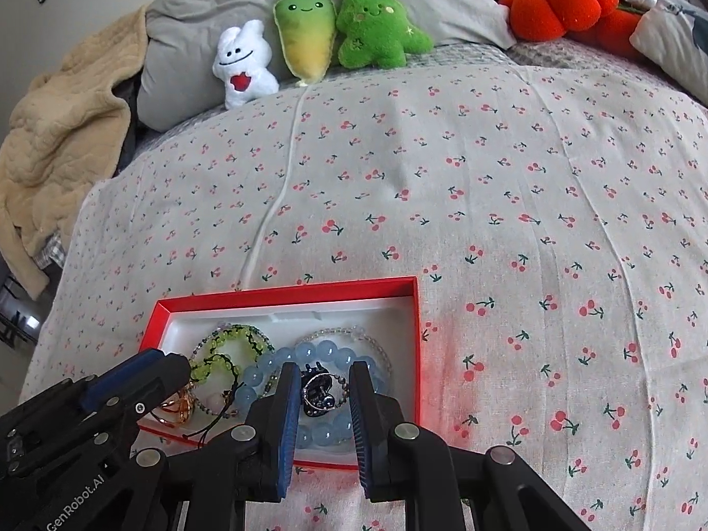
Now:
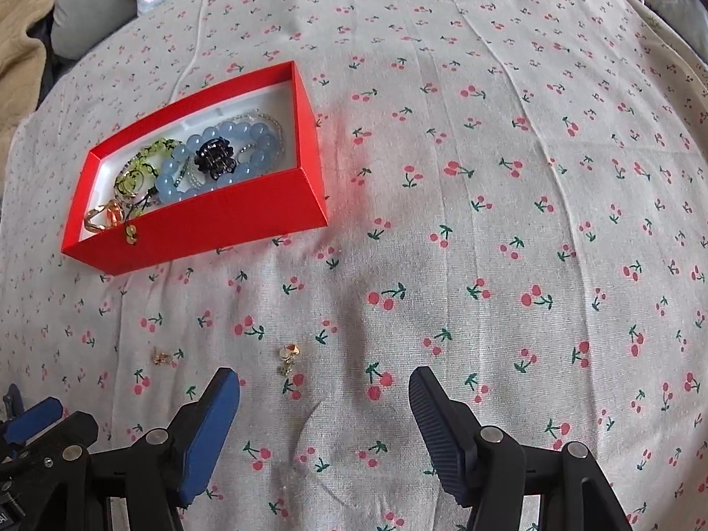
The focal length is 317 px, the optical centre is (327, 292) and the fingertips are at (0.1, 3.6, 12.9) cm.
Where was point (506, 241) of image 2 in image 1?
[588, 504]
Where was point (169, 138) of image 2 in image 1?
[252, 326]
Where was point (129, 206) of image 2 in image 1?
[203, 409]
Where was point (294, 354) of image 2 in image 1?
out of view
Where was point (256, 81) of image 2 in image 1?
[365, 289]
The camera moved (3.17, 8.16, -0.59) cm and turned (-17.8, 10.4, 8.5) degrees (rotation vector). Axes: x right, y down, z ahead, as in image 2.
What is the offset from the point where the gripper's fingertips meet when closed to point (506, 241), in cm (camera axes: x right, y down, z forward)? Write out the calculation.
In image 1: (588, 504)
Lens distortion: too large to triangulate
Estimated depth ≈ 14.8 cm
Right of the camera ≈ 9.6 cm
Down from the camera ≈ -2.7 cm
From the fingertips = (right, down, depth) - fingertips = (9.6, -2.7, 14.8) - (0.1, 3.6, 12.9) = (9.5, -6.3, 1.9) cm
Would closing now pinch that exact spot? no
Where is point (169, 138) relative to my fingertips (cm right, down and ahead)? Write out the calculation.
In image 1: (252, 326)
Lens distortion: too large to triangulate
Estimated depth ≈ 18.6 cm
Right of the camera ≈ -11.3 cm
Down from the camera ≈ -10.9 cm
From the fingertips = (right, down, depth) - fingertips = (-11.3, -10.9, 18.6) - (0.1, 3.6, 12.9) = (-11.4, -14.5, 5.7) cm
Would closing now pinch that exact spot? no
